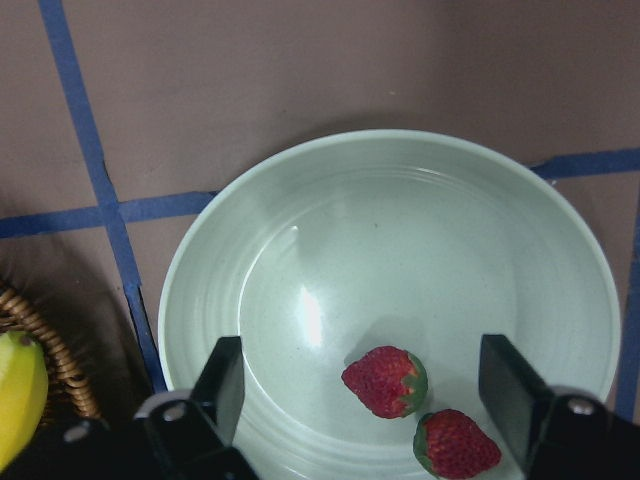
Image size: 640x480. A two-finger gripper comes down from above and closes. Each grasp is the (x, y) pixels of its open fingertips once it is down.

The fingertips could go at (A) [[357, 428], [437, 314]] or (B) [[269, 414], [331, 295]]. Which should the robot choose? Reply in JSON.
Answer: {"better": "A", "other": "misses"}

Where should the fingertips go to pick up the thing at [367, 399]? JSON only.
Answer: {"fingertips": [[356, 422], [428, 315]]}

